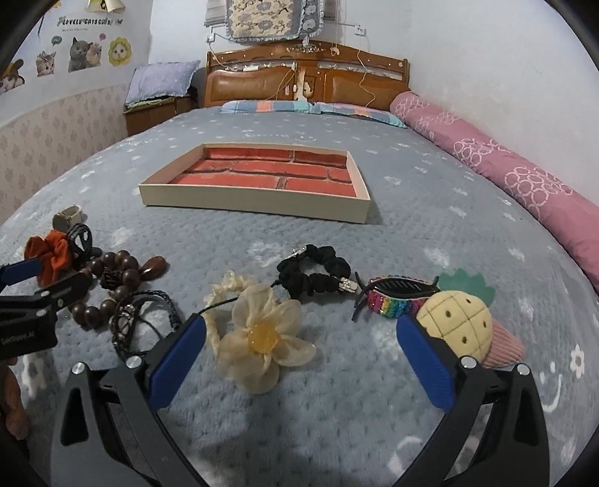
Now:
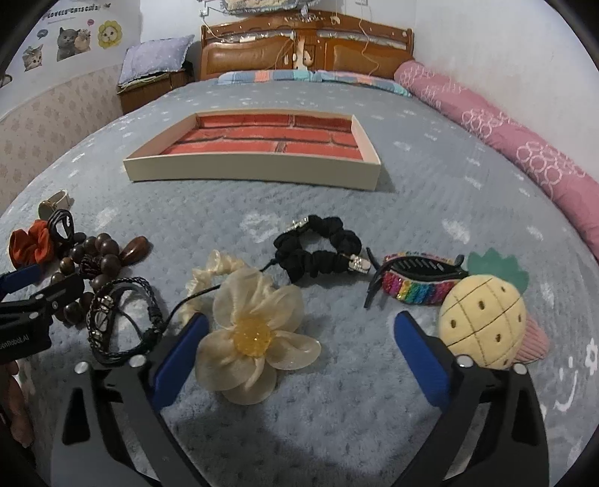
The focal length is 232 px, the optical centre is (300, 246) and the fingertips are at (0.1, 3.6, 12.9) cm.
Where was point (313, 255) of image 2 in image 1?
[309, 277]
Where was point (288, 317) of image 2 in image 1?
[290, 324]
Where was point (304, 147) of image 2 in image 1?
[303, 183]
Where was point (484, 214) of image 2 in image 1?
[465, 240]
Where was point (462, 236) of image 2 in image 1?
[442, 261]
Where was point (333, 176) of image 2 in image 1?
[328, 210]
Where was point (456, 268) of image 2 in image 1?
[432, 286]
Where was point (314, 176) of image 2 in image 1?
[312, 210]
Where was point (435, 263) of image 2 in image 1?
[413, 283]
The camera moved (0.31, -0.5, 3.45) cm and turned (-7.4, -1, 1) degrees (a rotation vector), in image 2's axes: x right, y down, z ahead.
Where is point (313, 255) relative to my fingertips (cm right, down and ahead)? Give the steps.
Same point in image 1: (309, 277)
Lens distortion: small
Without the rotation = (309, 277) rotated by (7.4, 1, -1) degrees = (313, 247)
Disparity in y = 247 - 255 = -8 px, too small to triangulate
Estimated depth ~ 15.1 cm
Right of the camera = (x - centre x) * depth / focal length = (313 - 300) * 15.1 / 232 = 0.8 cm
Down from the camera = (y - centre y) * depth / focal length = (255 - 246) * 15.1 / 232 = 0.6 cm
From the fingertips = (right, down, depth) - fingertips = (0.8, 0.6, 15.1) - (0.1, 3.6, 12.9) = (0.7, -3.0, 2.2) cm
If I closed now, would that point be between the fingertips? no
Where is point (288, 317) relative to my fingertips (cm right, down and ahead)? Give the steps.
Same point in image 1: (290, 324)
Lens distortion: too large to triangulate
Estimated depth ~ 11.5 cm
Right of the camera = (x - centre x) * depth / focal length = (288 - 300) * 11.5 / 232 = -0.6 cm
Down from the camera = (y - centre y) * depth / focal length = (317 - 246) * 11.5 / 232 = 3.5 cm
From the fingertips = (right, down, depth) - fingertips = (-0.6, 3.5, 11.5) - (0.1, 3.6, 12.9) = (-0.7, -0.1, -1.4) cm
If I closed now, would that point be between the fingertips? yes
